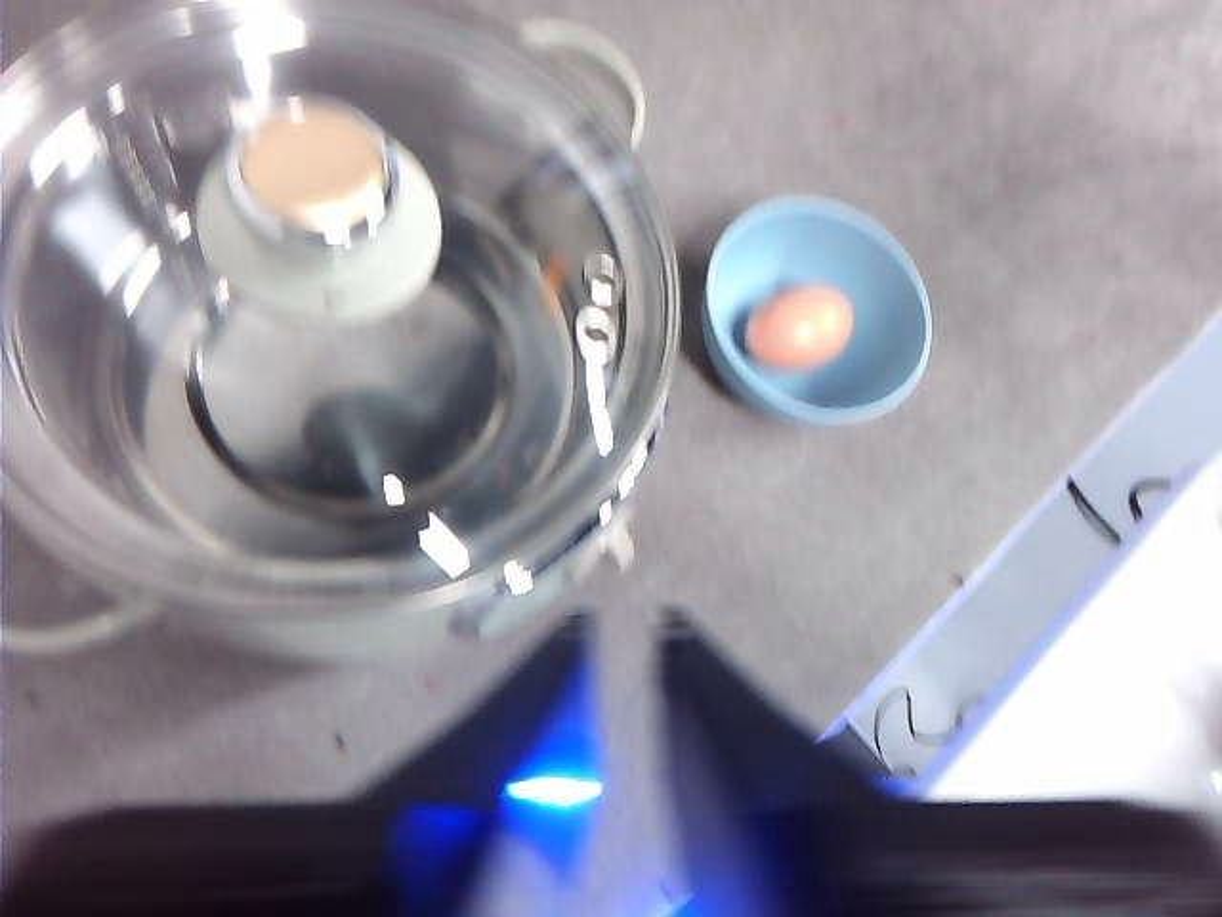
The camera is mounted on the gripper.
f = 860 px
Prompt: Could a parallel gripper set to 10 centimeters close around the egg at column 799, row 329? (Y/N)
Response: Y

Prompt: Estimate the distance from the camera to the egg at column 799, row 329. Roughly is fine. Tell me briefly.
Response: Estimated at 43 centimeters.

